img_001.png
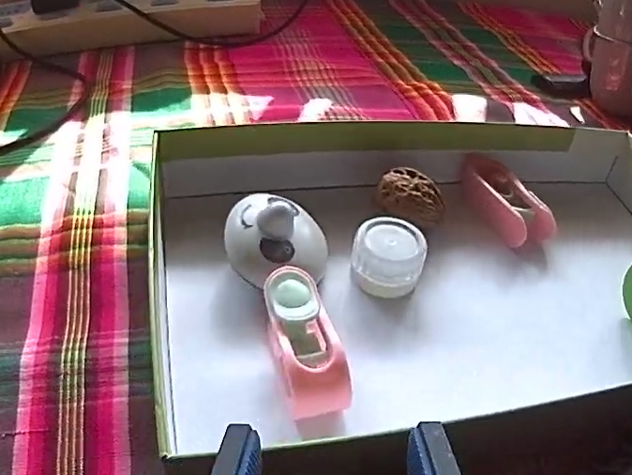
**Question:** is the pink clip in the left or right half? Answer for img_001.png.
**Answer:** Right

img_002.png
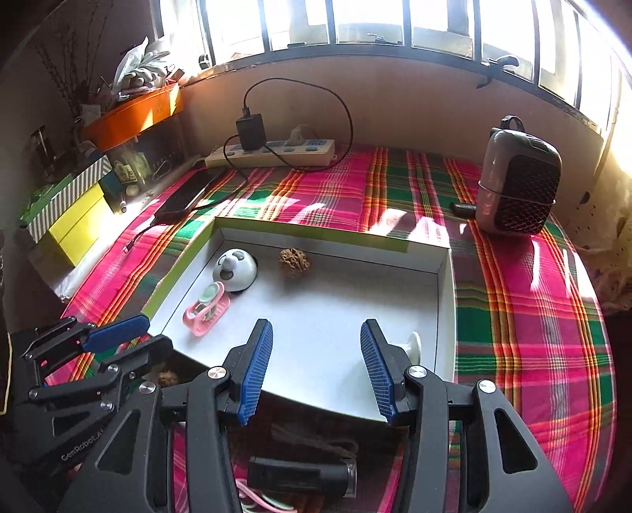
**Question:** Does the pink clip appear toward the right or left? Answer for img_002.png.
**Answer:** Left

